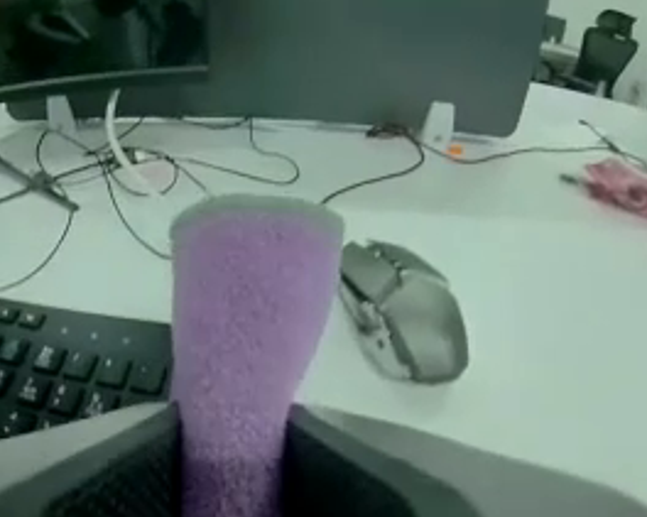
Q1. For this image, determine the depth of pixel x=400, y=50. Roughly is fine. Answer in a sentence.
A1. I'd say 443 millimetres.

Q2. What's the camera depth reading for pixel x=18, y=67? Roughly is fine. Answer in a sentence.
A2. I'd say 248 millimetres.

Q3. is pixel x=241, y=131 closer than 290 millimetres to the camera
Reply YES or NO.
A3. NO.

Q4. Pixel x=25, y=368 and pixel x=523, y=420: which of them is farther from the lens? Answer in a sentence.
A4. It's pixel x=523, y=420.

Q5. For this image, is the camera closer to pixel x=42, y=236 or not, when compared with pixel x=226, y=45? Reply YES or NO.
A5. YES.

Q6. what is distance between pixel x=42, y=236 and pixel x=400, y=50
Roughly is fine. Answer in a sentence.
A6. They're about 469 millimetres apart.

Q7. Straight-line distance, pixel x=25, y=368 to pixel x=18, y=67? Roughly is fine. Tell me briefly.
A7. About 297 millimetres.

